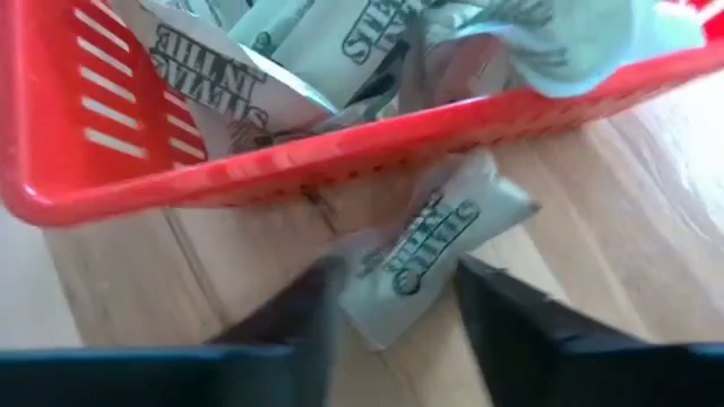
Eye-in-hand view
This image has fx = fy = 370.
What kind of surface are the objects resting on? The objects are resting on a light brown surface that looks like wood.
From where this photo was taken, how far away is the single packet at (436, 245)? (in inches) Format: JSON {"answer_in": 3.4}
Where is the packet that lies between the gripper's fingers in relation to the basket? The packet is outside the basket, right next to its side.
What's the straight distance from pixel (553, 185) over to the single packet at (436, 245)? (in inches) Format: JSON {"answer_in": 1.7}
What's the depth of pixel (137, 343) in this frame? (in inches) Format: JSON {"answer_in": 3.8}
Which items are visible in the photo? The photo shows a red plastic basket, several pale packets with dark printing, and the dark fingers of a gripper.
